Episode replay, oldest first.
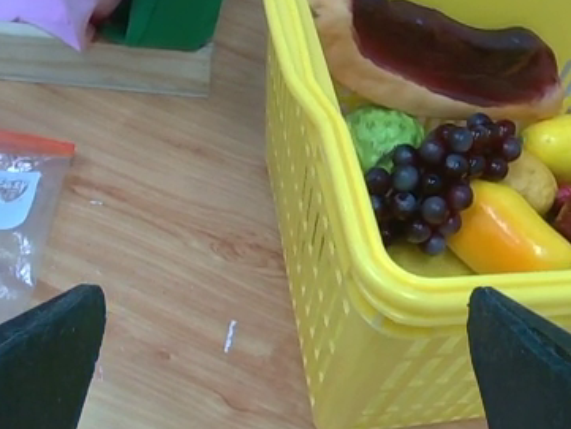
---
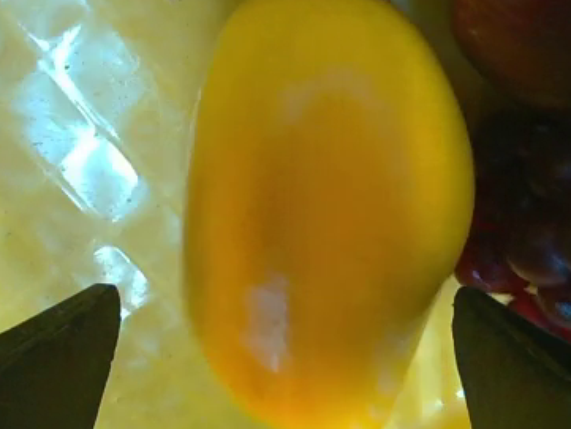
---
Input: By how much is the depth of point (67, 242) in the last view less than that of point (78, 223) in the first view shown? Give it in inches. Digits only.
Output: 11.4
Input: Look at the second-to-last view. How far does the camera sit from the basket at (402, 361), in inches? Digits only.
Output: 10.7
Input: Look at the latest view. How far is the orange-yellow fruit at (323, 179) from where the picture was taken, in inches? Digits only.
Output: 4.6
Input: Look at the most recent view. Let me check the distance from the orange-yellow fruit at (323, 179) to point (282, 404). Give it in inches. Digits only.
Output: 2.2
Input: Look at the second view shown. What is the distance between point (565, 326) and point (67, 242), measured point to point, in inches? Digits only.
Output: 5.7
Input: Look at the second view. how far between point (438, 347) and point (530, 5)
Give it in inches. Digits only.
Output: 5.1
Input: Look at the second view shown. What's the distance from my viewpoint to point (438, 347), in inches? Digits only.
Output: 8.0
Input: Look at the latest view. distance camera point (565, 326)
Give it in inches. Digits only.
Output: 5.9
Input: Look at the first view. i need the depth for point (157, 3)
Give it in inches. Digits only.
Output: 18.9
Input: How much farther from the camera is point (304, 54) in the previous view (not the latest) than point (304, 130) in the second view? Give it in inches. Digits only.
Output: 5.7
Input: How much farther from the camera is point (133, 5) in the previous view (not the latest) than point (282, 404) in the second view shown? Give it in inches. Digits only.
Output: 13.5
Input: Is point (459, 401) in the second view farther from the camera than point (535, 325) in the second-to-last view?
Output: yes
